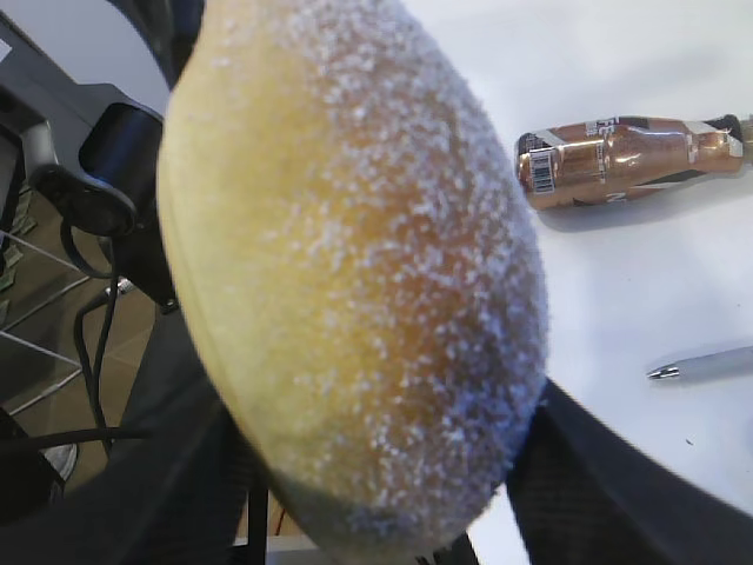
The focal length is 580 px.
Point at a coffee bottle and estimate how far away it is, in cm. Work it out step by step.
Position in the image: (624, 159)
Endpoints: (624, 116), (637, 196)
Apparent size = √((637 - 624)² + (196 - 116)²) = 81 px
Real size ≈ 5.4 cm
Depth = focal length × real size / apparent size = 580 × 5.4 / 81 = 38.7 cm
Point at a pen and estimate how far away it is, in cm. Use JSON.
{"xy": [706, 366], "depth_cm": 32.0}
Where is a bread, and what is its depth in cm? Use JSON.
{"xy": [354, 260], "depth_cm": 7.8}
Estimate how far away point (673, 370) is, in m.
0.326
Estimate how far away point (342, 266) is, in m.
0.078
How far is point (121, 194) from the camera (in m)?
0.404
